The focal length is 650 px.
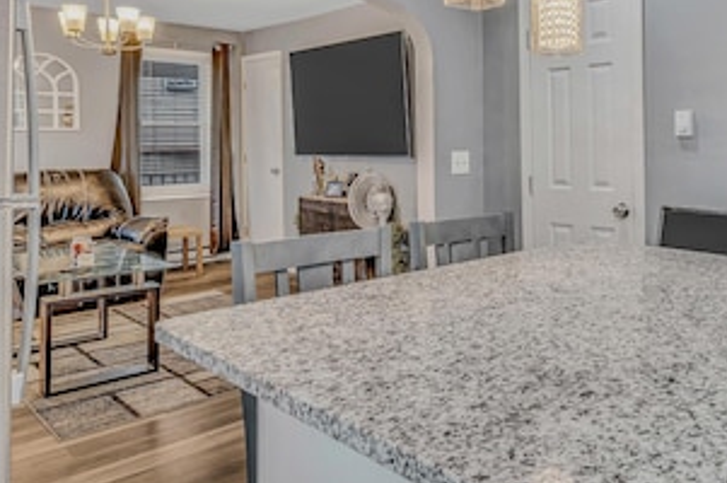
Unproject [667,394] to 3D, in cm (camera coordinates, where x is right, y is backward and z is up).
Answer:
(42, -84, -21)

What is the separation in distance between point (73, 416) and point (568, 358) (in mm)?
3022

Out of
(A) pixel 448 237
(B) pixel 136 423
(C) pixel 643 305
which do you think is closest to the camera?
(C) pixel 643 305

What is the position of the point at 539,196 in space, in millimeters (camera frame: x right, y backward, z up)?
(966, -3375, 240)

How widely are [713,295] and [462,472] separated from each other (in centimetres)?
94

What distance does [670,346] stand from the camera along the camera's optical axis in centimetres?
104

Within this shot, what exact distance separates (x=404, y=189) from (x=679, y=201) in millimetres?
2511

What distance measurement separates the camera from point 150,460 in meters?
3.01

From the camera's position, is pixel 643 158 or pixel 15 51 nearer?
pixel 15 51

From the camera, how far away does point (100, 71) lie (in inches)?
268

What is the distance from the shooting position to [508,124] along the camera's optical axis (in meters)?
3.55

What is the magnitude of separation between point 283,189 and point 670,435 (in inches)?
242

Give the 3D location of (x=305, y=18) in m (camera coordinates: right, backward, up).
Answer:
(-0.48, -6.11, 2.08)

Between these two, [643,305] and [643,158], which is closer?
[643,305]

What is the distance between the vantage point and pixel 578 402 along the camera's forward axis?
0.85 metres

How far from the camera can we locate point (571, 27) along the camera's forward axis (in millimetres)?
1771

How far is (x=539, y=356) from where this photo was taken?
1053 millimetres

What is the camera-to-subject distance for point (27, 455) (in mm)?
3143

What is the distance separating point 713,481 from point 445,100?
3123mm

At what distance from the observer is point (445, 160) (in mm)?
3601

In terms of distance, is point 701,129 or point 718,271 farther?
point 701,129

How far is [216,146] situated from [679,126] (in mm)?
5538

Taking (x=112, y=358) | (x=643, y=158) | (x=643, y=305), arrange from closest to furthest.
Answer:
(x=643, y=305)
(x=643, y=158)
(x=112, y=358)
